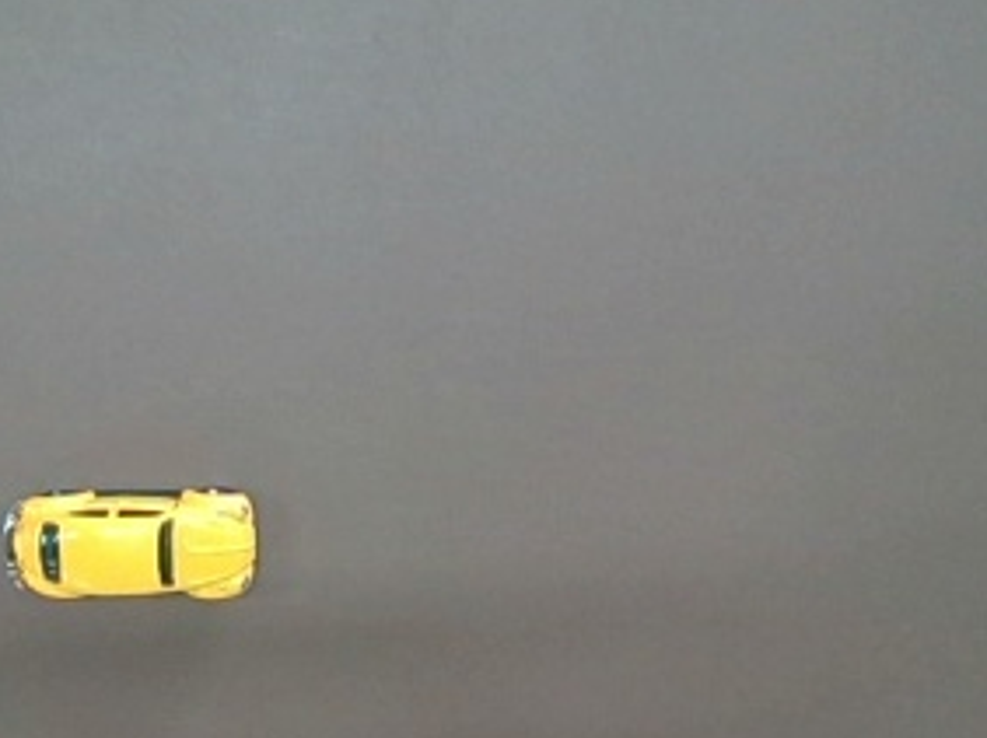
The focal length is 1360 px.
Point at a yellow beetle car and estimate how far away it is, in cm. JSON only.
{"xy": [78, 543], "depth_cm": 58.1}
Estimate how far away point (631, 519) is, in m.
0.620
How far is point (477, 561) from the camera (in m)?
0.621
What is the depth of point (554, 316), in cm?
60.0
